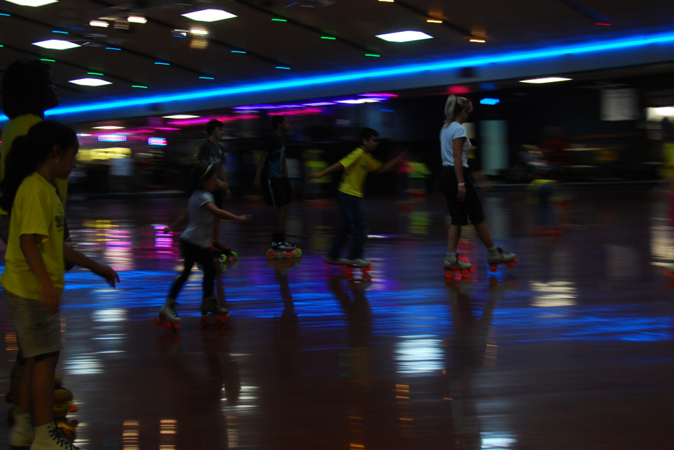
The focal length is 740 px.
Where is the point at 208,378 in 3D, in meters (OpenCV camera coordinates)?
(-0.61, 0.73, 3.52)

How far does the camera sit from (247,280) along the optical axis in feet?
21.2

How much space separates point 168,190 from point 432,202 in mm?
11703

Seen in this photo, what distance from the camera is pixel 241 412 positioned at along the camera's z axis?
300 centimetres

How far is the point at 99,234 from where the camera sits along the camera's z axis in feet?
38.5

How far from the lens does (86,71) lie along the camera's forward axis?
2430 centimetres

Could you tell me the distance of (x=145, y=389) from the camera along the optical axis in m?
3.37

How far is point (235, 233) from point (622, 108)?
15.0 m

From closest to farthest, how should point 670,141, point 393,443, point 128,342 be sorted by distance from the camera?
1. point 393,443
2. point 128,342
3. point 670,141

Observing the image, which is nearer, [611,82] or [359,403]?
[359,403]

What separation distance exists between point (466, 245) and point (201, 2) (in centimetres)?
852

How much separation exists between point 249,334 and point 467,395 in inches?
66.8

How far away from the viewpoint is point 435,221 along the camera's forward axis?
12.1m

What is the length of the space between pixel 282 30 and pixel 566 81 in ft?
28.3

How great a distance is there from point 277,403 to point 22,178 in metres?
1.34

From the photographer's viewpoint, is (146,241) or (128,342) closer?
(128,342)

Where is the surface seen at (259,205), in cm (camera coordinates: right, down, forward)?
(-202, -52, 1933)

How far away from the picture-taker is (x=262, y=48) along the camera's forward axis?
815 inches

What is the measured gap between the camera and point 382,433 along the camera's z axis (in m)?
2.69

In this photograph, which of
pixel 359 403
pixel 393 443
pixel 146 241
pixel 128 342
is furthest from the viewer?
pixel 146 241

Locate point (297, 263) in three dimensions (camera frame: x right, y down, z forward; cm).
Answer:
(-40, 39, 744)

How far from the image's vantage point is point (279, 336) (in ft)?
14.2

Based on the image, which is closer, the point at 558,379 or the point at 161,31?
the point at 558,379
